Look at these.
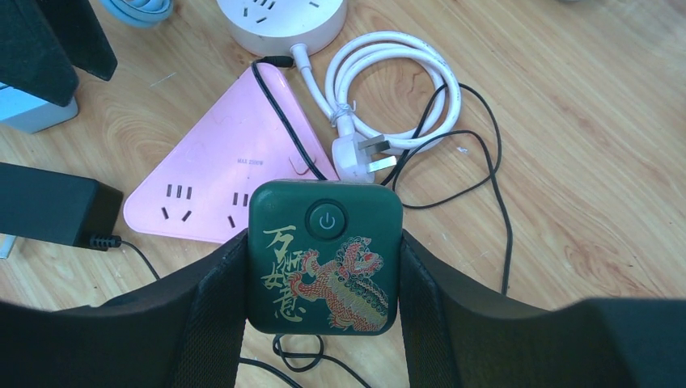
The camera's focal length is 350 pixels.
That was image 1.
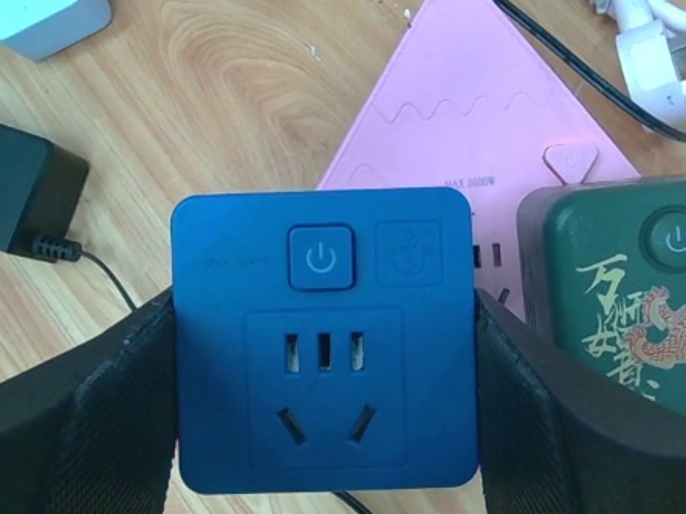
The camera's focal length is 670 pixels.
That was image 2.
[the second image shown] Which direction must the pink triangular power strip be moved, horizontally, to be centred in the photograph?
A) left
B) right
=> A)
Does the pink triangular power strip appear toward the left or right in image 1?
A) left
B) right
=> A)
